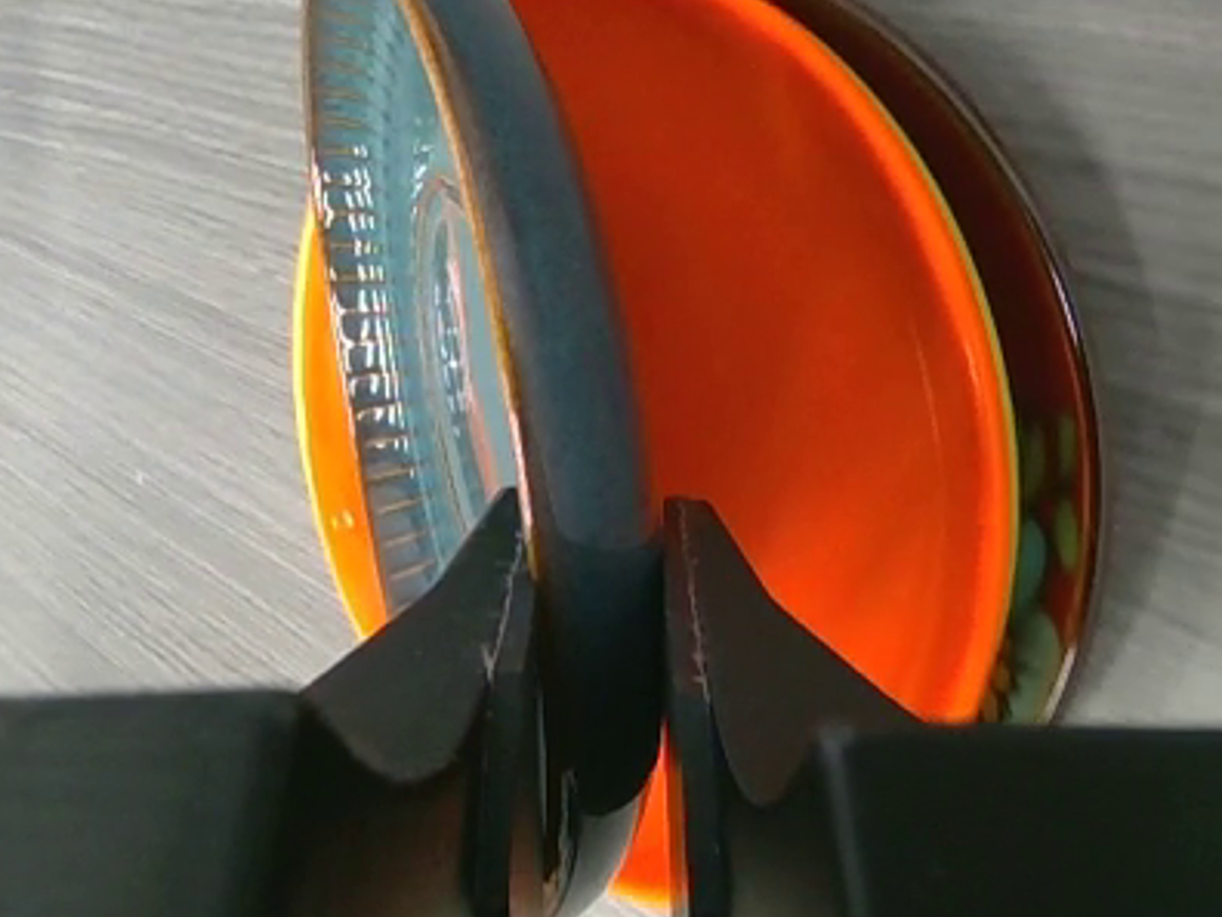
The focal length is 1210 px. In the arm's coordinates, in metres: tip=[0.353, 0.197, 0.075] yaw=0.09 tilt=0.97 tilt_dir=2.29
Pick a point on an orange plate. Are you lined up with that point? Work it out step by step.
Orange plate: pixel (794, 282)
Going straight down, the gripper lands at: (774, 474)
Gap right in the image ≈ 0.004 m
Gap up in the image ≈ 0.028 m
Image right, in the arm's axes = (cos(yaw), sin(yaw)) = (cos(0.09), sin(0.09)) = (0.996, 0.090)
Image up, in the arm's axes = (-sin(yaw), cos(yaw)) = (-0.090, 0.996)
Move = gap right * image right + gap up * image up = 0.004 * (0.996, 0.090) + 0.028 * (-0.090, 0.996) = (0.001, 0.028) m
New position = tip + move = (0.353, 0.197) + (0.001, 0.028) = (0.354, 0.225) m
Distance to move = sqrt(0.001^2 + 0.028^2) = 0.028 m
Lined up (within 0.02 m)? 0.028 >= 0.02, so no
